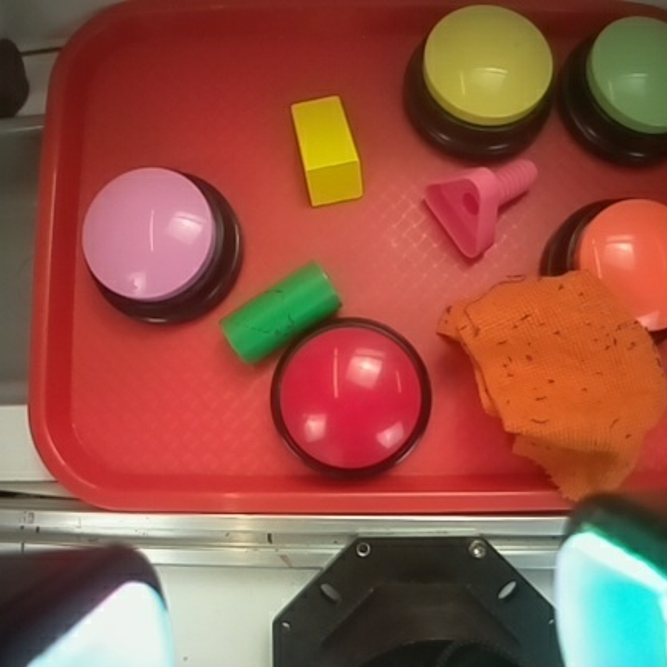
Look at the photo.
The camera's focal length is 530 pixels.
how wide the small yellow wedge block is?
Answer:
From the image, the width of the small yellow wedge block is estimated at 3.2 centimetres.
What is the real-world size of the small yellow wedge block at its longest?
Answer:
The estimate for the length of the small yellow wedge block is 5.9 centimetres.
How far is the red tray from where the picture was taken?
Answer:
By my estimate, the red tray is 30.3 centimetres from the camera.
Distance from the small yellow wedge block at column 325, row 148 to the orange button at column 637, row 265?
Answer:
A straight line from the orange button at column 637, row 265 to the small yellow wedge block would be 18.0 centimetres long.
